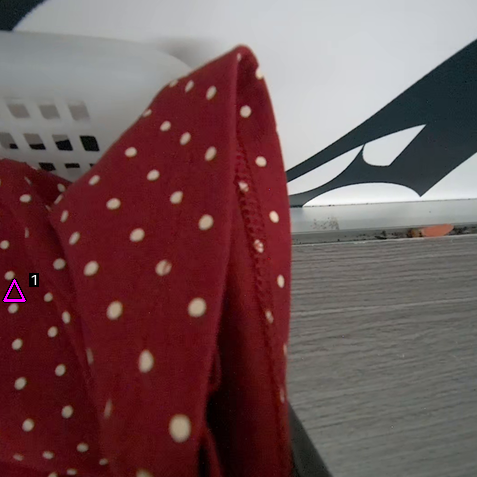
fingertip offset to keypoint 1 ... 3.5 inches to the left, 0.5 inches up and 1.9 inches forward.
